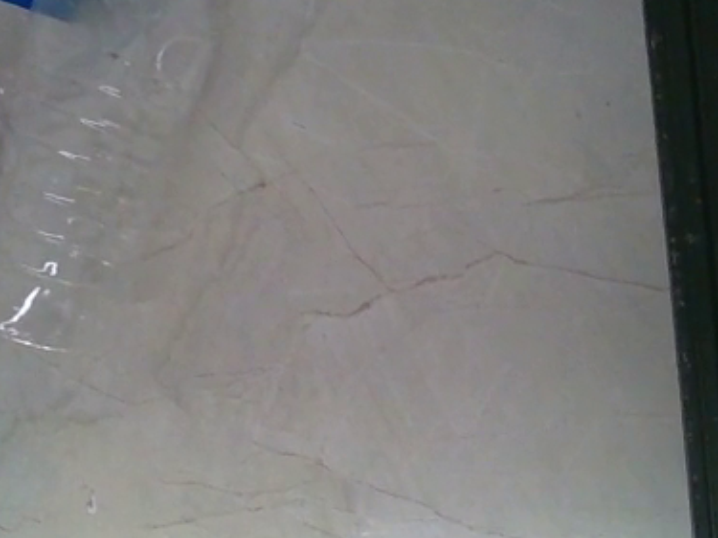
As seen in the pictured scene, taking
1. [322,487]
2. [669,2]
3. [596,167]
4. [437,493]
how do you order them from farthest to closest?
[322,487]
[437,493]
[596,167]
[669,2]

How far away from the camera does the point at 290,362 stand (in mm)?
252

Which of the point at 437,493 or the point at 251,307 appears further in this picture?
the point at 251,307

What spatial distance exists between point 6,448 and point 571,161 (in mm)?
274

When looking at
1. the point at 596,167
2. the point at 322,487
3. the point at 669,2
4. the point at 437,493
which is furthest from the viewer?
the point at 322,487

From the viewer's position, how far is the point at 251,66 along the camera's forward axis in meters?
0.25

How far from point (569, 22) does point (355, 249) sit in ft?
0.29

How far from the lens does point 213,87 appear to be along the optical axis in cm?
25.8

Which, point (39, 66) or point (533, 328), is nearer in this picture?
point (533, 328)

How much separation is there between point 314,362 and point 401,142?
76 millimetres

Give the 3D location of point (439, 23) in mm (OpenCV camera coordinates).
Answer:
(23, -69, 218)

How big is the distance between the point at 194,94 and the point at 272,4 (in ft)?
0.14

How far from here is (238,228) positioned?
0.26 m

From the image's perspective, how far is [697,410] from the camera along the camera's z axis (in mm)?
153

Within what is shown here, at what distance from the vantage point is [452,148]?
21.9 cm

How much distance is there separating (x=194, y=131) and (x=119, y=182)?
3.3 centimetres

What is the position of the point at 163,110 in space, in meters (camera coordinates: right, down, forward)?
(-0.069, -0.055, 0.267)

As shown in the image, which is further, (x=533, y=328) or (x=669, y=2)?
(x=533, y=328)

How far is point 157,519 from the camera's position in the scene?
289mm

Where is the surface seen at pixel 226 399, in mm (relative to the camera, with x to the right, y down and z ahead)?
(-47, 47, 267)

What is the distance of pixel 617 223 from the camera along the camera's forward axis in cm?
19.9

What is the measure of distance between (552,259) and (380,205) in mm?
55

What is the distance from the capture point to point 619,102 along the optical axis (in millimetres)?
197
